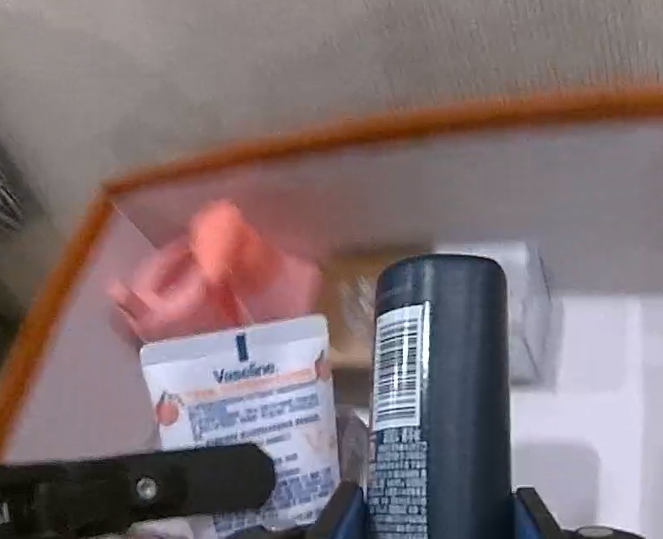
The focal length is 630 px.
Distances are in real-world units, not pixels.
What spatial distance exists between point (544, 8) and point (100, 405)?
0.270 metres

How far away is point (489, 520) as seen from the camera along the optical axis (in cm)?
11.2

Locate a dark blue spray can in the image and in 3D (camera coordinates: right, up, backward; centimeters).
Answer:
(437, 423), at (2.1, -3.0, -12.0)

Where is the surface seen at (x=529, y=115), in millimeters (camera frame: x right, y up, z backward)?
(65, 54, -202)

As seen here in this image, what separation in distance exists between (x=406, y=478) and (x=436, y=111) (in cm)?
14.0

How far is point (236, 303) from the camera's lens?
29.0 centimetres

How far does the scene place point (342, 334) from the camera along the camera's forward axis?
0.932 feet

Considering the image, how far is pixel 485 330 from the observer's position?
128mm

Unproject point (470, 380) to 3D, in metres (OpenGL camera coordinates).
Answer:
(0.028, -0.022, -0.123)

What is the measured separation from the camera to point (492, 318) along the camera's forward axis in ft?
0.427

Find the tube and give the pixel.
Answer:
[247,398]

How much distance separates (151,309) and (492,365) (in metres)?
0.216

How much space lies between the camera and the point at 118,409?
31.6 cm

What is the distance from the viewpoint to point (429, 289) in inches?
5.20

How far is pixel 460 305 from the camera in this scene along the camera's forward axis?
0.424 feet
